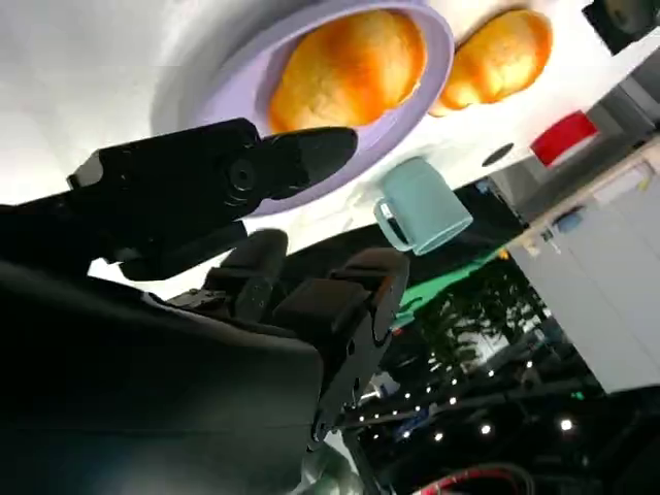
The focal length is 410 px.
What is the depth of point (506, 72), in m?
0.298
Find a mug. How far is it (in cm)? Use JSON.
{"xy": [427, 210], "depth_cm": 44.7}
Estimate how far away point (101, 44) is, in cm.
16.6
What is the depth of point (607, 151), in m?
1.626
